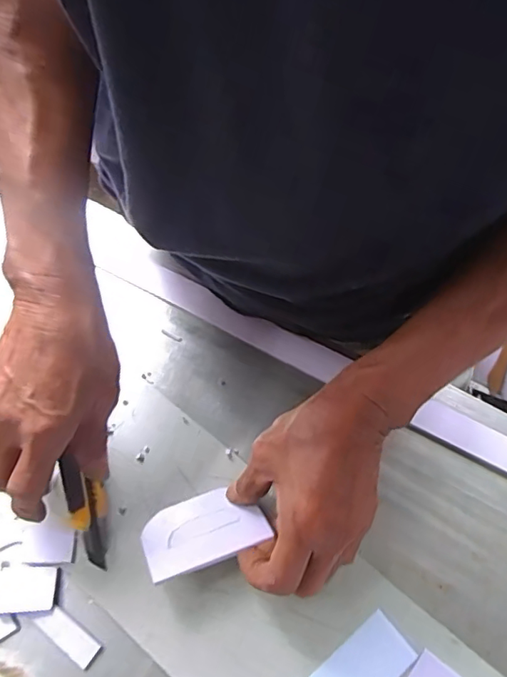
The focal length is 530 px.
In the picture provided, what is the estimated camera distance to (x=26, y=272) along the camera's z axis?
0.322 metres

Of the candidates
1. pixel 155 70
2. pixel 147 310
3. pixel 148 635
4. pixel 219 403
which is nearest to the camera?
pixel 155 70

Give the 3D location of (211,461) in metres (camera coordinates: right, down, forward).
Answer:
(-0.032, 0.095, 0.406)

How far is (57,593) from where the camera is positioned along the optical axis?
0.366 metres

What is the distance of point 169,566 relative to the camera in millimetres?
344

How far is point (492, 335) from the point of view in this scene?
1.001ft

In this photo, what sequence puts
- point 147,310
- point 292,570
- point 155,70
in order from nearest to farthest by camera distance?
point 155,70, point 292,570, point 147,310

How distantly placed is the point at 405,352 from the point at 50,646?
0.996ft

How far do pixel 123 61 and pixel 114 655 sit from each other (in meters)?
0.349

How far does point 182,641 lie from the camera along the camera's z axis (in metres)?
0.350

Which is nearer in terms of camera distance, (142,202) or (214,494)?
(142,202)

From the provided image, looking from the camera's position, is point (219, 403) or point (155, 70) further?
point (219, 403)

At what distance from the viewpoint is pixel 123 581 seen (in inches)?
14.57

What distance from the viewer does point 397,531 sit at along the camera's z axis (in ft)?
1.210

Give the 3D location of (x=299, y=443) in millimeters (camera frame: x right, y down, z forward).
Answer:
(28, 64, 318)

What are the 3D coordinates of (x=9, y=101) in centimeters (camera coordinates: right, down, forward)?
(-13.6, -13.2, 32.0)

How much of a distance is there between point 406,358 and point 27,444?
0.228 m

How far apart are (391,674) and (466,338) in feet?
0.735

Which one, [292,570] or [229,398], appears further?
[229,398]

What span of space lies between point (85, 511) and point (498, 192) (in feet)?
1.056

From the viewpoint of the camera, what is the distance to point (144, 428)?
1.378 ft

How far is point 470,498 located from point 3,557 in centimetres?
34.1

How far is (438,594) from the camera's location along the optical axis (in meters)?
0.350
